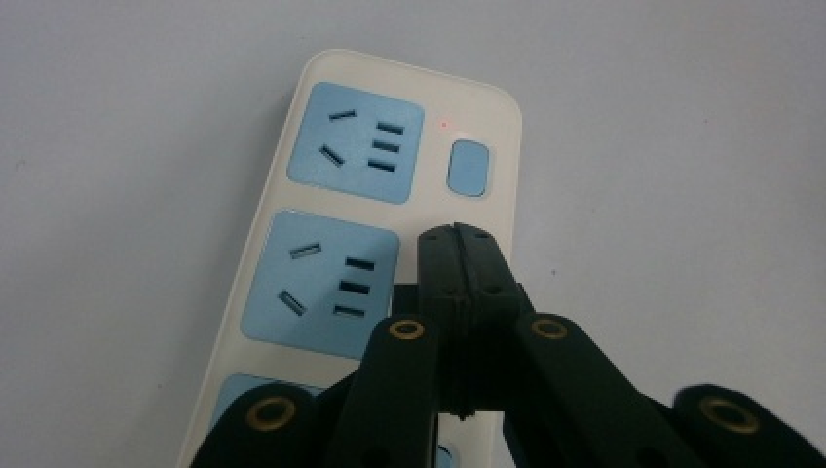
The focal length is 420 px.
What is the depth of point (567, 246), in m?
0.155
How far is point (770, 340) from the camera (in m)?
0.156
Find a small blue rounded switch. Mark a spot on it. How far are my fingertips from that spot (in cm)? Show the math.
Where the fingertips would meet: at (449, 262), depth ≈ 11.4 cm
Small blue rounded switch: at (468, 168), depth ≈ 12.5 cm
Ahead = object depth - fingertip depth = 12.5 - 11.4 = 1.1 cm
Right of the fingertips ≈ 0.7 cm
Down from the fingertips ≈ -2.7 cm
Straight-line distance = sqrt(ahead^2 + right^2 + down^2) = sqrt(1.1^2 + 0.7^2 + (-2.7)^2) = 3.0 cm
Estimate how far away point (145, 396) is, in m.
0.119
